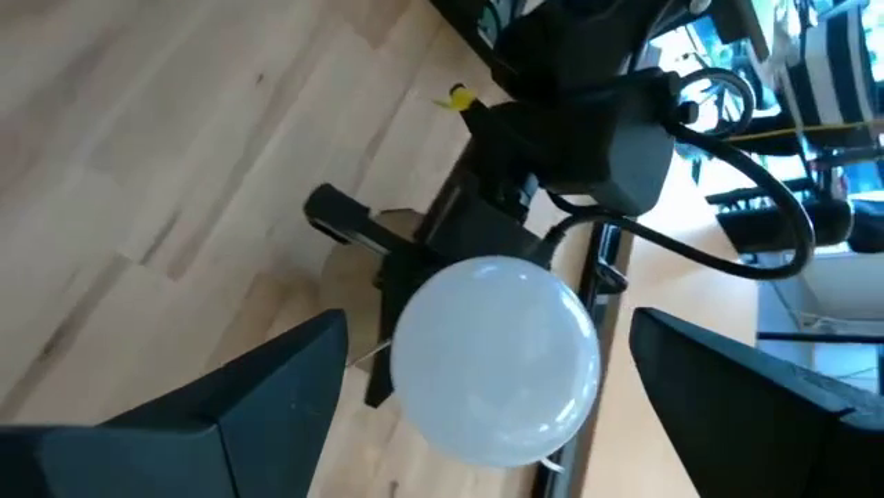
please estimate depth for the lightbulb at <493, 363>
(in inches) 5.2in.
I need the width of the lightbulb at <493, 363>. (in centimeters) 6.5cm.
